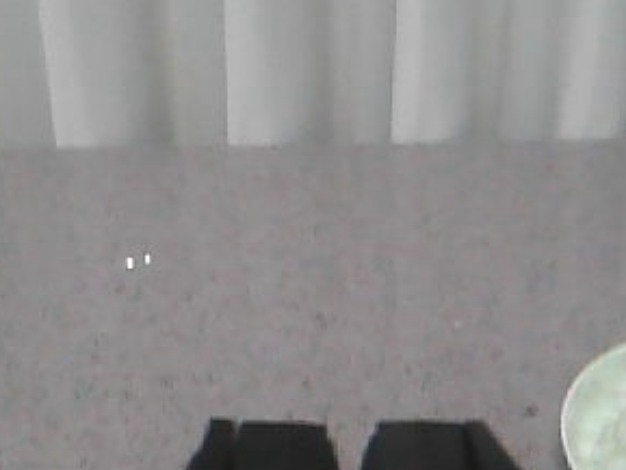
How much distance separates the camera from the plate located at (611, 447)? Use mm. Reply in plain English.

The z-distance from the camera to the plate located at (611, 447) is 474 millimetres.

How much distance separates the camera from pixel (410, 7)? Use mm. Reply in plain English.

In this image, the depth of pixel (410, 7) is roughly 763 millimetres.

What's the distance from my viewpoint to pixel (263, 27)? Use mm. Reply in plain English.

Seen from the camera, pixel (263, 27) lies at a depth of 773 millimetres.

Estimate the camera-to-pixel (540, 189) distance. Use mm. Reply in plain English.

The z-distance from the camera to pixel (540, 189) is 731 millimetres.

